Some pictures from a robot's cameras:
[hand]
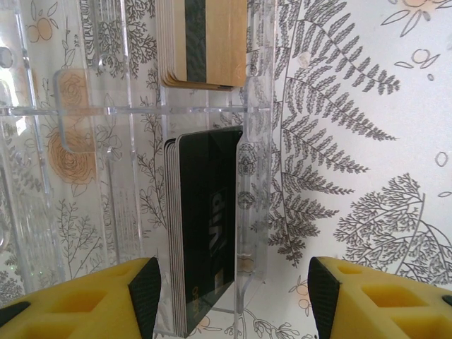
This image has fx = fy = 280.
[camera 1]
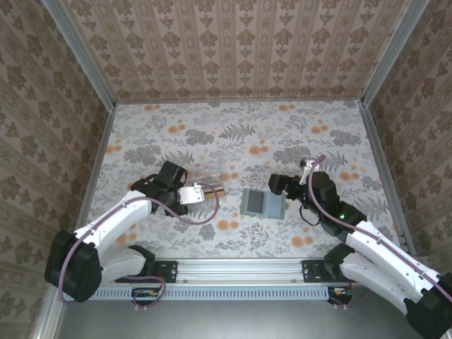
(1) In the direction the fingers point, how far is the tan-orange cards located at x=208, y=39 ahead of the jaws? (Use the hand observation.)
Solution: About 1.8 inches.
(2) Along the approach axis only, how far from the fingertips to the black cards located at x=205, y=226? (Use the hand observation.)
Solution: About 1.0 inches.
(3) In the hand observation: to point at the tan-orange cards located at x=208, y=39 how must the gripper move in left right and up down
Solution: 0.4 inches to the left, 2.8 inches up.
